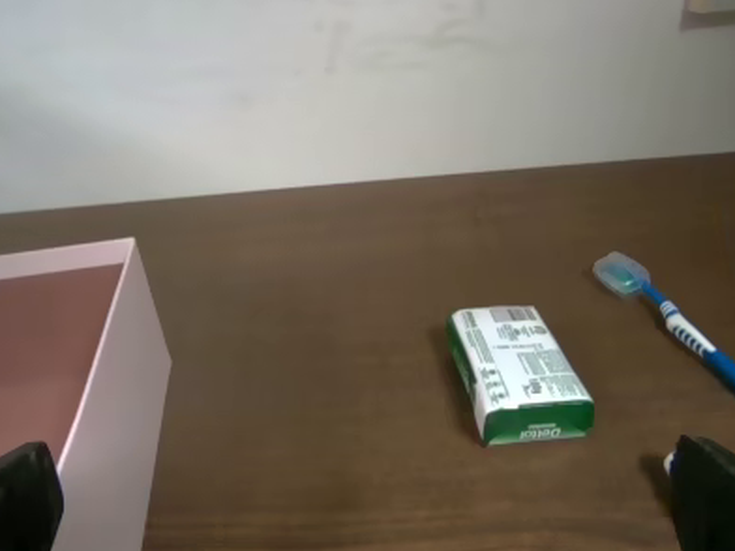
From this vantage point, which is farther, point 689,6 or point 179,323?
point 689,6

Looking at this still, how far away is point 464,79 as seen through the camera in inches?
22.99

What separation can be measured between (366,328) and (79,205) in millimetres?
381

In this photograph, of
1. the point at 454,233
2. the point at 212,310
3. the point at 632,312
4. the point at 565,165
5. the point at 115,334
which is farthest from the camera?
the point at 565,165

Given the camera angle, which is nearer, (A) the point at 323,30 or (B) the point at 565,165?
(A) the point at 323,30

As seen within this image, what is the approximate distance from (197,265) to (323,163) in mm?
183

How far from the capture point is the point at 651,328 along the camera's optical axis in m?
0.39

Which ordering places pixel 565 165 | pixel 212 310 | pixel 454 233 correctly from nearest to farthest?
pixel 212 310, pixel 454 233, pixel 565 165

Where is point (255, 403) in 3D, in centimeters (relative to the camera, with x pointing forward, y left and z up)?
(35.7, 6.6, -7.5)

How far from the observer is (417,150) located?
0.62 meters

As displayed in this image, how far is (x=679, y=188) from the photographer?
570 millimetres

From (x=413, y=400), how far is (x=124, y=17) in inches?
16.91

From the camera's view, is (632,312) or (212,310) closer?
(632,312)

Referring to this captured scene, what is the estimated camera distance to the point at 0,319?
1.141ft

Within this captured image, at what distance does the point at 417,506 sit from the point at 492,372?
80 millimetres

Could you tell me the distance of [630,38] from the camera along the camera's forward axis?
0.57 m

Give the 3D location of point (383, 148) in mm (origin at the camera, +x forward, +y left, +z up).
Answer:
(614, -16, 129)

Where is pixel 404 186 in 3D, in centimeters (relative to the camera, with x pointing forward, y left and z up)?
(61.2, -3.6, 9.0)

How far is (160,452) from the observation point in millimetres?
328

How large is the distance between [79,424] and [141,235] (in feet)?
1.16

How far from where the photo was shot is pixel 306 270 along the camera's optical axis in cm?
48.2

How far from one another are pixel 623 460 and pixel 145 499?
23.6 cm

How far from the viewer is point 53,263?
335 mm
